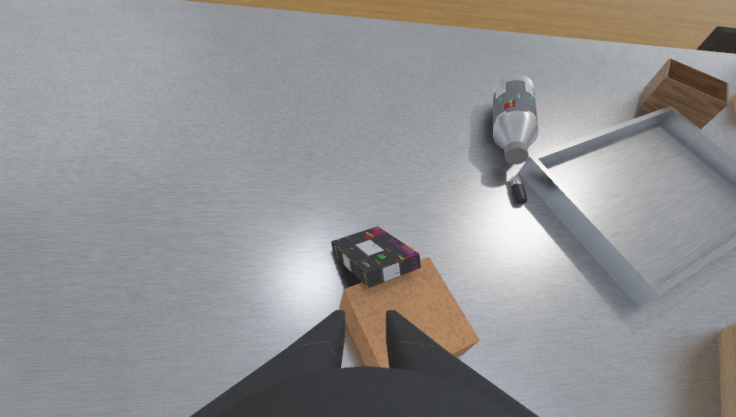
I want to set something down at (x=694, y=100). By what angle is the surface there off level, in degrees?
90°.
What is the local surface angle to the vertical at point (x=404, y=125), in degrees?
90°.
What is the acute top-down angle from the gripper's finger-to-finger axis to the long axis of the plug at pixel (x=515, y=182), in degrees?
88°.
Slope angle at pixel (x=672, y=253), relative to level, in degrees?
0°.
